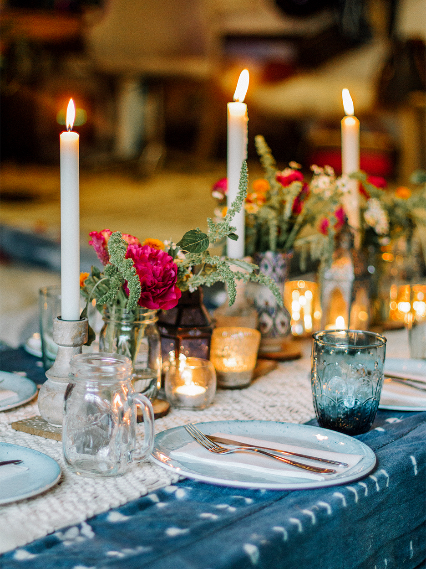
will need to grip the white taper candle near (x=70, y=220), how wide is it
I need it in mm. It measures about 20 mm.
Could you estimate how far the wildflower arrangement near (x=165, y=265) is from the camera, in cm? Roughly 116.1 cm.
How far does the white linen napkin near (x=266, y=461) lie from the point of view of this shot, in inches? The camera is 41.0 in from the white linen napkin near (x=266, y=461).
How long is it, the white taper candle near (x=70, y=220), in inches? Estimated 10.2 in.
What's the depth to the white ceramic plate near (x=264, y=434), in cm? Looks like 112.0 cm.
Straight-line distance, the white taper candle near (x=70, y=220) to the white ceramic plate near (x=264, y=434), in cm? Just about 34.2 cm.
